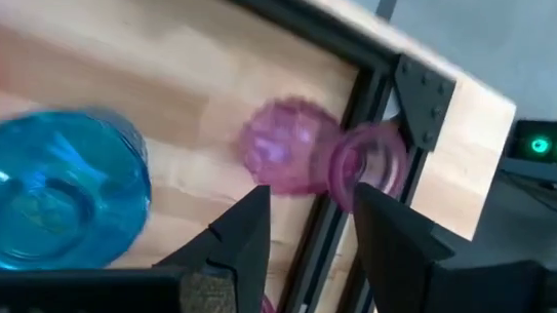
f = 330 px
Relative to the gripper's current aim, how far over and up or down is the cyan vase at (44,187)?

left 3.4 inches, up 0.2 inches

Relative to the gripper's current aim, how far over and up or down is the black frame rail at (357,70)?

right 1.9 inches, up 0.7 inches

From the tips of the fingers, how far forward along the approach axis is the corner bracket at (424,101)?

6.0 inches

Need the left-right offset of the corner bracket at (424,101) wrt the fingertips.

right 3.8 inches

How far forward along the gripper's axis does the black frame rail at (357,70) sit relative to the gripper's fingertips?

6.4 inches

